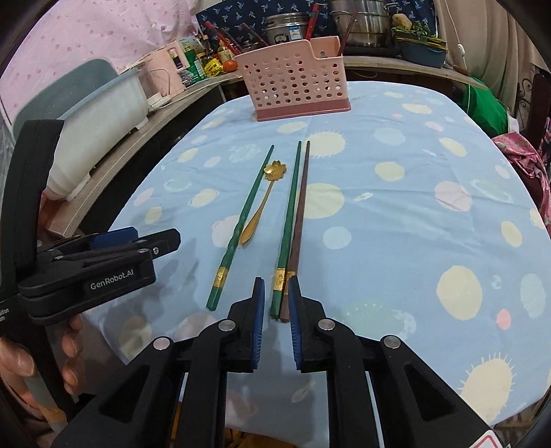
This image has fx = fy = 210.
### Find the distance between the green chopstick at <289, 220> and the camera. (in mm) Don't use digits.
two hundred three millimetres

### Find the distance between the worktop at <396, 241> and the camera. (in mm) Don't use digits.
one hundred sixty millimetres

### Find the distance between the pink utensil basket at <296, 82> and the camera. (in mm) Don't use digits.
three hundred two millimetres

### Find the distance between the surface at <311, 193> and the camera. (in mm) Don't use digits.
two hundred nineteen millimetres

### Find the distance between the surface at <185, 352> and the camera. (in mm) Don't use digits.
sixty-seven millimetres

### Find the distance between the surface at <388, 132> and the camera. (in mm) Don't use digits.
two hundred fifty-six millimetres

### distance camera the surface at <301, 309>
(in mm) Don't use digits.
eighty-nine millimetres

